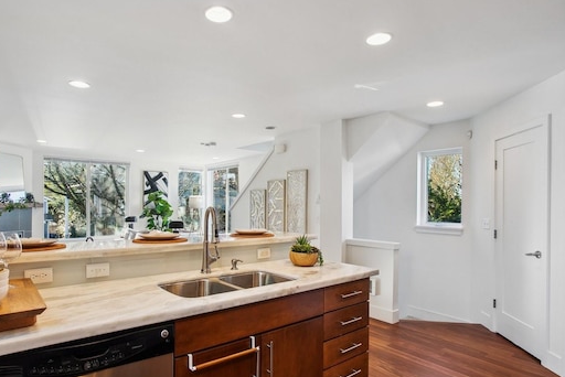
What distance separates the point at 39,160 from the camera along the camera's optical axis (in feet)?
20.7

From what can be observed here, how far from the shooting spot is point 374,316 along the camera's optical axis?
405 centimetres

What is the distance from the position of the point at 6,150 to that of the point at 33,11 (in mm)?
5139

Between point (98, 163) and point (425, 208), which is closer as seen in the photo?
point (425, 208)

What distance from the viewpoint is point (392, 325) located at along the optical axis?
3.84 meters

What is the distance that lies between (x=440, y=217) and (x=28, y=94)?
197 inches

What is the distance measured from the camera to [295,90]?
3.19 metres

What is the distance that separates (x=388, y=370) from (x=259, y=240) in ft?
5.02

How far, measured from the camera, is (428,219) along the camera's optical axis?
4.85 meters

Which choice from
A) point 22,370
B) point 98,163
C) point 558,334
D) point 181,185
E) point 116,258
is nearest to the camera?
point 22,370

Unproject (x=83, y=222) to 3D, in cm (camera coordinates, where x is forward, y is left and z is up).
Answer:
(683, 422, -71)

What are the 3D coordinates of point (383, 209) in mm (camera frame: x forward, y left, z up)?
(5211, -1501, -332)

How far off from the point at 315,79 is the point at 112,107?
2.24 meters

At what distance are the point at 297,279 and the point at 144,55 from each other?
6.15 ft

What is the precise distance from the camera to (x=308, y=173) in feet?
15.7

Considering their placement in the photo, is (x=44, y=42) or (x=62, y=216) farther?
(x=62, y=216)

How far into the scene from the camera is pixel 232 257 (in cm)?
241

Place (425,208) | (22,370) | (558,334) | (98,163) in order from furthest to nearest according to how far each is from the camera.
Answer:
(98,163), (425,208), (558,334), (22,370)

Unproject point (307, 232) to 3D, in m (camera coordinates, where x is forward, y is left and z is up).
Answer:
(4.80, -0.34, -0.62)

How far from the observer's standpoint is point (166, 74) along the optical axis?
2.74 metres

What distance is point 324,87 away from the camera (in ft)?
10.2

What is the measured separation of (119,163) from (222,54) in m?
5.97
